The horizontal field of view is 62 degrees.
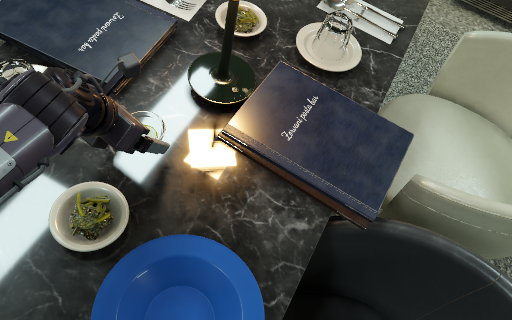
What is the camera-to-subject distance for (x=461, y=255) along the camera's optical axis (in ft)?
2.401

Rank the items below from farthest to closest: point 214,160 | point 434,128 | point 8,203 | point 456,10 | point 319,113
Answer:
point 456,10 > point 434,128 > point 319,113 > point 214,160 > point 8,203

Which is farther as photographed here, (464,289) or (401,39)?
(401,39)

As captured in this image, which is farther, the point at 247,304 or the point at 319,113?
the point at 319,113

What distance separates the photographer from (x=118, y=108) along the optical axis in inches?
24.16

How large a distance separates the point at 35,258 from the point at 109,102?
0.849ft

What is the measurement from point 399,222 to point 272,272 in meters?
0.263

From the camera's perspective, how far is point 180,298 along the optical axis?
62.1 cm

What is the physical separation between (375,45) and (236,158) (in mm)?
476

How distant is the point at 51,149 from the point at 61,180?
0.946 feet

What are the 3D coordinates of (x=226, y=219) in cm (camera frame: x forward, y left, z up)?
(70.6, 4.9, -9.9)

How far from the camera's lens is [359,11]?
1.061 m

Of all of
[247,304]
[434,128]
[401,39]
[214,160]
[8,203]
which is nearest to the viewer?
[247,304]

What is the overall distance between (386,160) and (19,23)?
75.1cm

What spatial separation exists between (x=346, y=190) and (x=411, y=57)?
5.373 ft

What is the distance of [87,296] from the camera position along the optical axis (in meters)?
0.607

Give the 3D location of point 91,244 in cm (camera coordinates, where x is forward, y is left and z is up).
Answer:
(62.0, 24.0, -12.3)

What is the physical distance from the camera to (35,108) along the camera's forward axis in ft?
1.380

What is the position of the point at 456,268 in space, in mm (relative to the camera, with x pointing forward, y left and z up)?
(749, -353, -191)

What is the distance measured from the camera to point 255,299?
60.1cm

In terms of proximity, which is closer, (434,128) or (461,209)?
(461,209)

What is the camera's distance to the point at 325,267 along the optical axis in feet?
2.968

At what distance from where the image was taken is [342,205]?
741 mm
